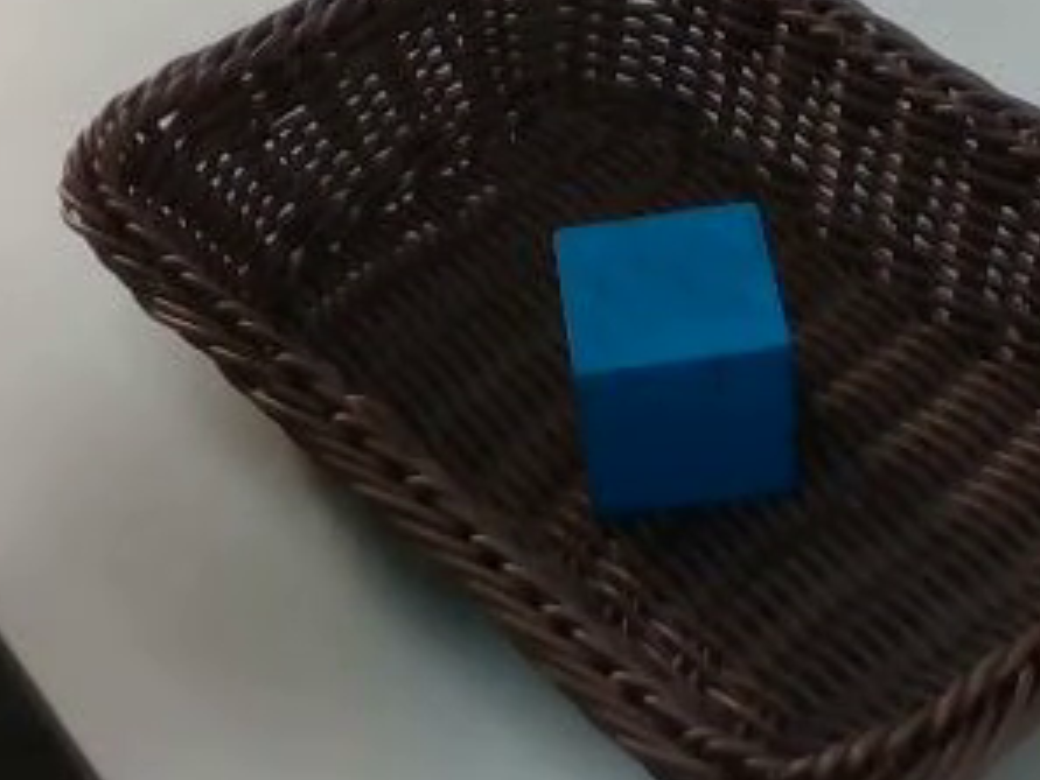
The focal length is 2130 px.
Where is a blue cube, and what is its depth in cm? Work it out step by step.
Pixel: (681, 362)
Endpoints: (661, 213), (702, 501)
Size in pixels = √((702 - 661)² + (501 - 213)²) = 291 px
True size ≈ 6.9 cm
Distance from the camera = focal length · true size / size in pixels = 2130 · 6.9 / 291 = 50.5 cm
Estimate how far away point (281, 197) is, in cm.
57.7
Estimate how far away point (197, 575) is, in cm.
52.2
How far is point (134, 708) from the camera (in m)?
0.50
